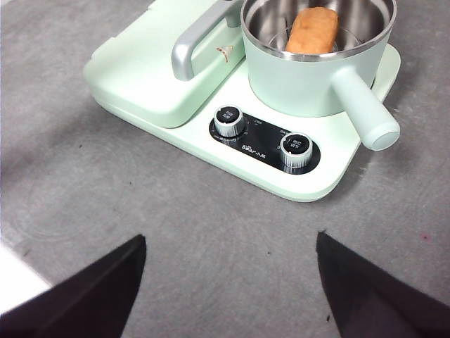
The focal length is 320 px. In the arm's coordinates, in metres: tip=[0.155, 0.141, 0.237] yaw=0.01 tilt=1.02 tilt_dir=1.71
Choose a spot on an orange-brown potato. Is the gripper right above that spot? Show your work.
Orange-brown potato: at (313, 29)
Going straight down, the gripper lands: below the image
Gap right in the image ≈ 0.068 m
Gap up in the image ≈ 0.250 m
Image right, in the arm's axes = (cos(yaw), sin(yaw)) = (cos(0.01), sin(0.01)) = (1.000, 0.010)
Image up, in the arm's axes = (-sin(yaw), cos(yaw)) = (-0.010, 1.000)
Move = gap right * image right + gap up * image up = 0.068 * (1.000, 0.010) + 0.250 * (-0.010, 1.000) = (0.066, 0.251) m
New position = tip + move = (0.155, 0.141) + (0.066, 0.251) = (0.221, 0.392) m
Distance to move = sqrt(0.066^2 + 0.251^2) = 0.260 m
Lined up (within 0.02 m)? 0.260 >= 0.02, so no
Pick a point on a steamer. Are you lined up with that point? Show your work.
Steamer: at (309, 74)
Going straight down, the gripper lands: below the image
Gap right in the image ≈ 0.059 m
Gap up in the image ≈ 0.209 m
Image right, in the arm's axes = (cos(yaw), sin(yaw)) = (cos(0.01), sin(0.01)) = (1.000, 0.010)
Image up, in the arm's axes = (-sin(yaw), cos(yaw)) = (-0.010, 1.000)
Move = gap right * image right + gap up * image up = 0.059 * (1.000, 0.010) + 0.209 * (-0.010, 1.000) = (0.057, 0.210) m
New position = tip + move = (0.155, 0.141) + (0.057, 0.210) = (0.212, 0.351) m
Distance to move = sqrt(0.057^2 + 0.210^2) = 0.218 m
Lined up (within 0.02 m)? 0.218 >= 0.02, so no
